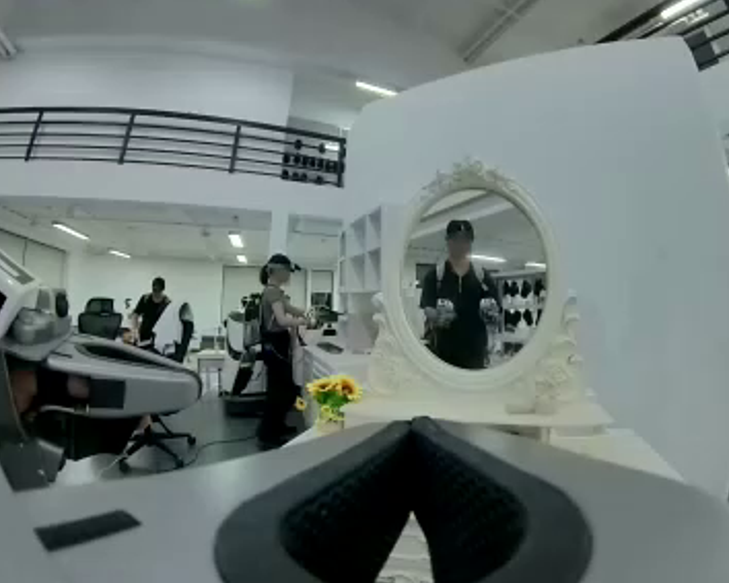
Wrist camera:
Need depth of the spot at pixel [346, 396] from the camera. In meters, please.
The depth is 0.946 meters.
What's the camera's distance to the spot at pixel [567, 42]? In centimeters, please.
Roughly 353.1 centimeters from the viewpoint.
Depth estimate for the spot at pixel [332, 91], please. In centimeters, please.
The spot at pixel [332, 91] sits about 464.2 centimeters away.
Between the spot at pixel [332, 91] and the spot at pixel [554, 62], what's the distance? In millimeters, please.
About 4523 millimeters apart.
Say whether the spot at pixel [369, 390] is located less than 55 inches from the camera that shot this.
yep
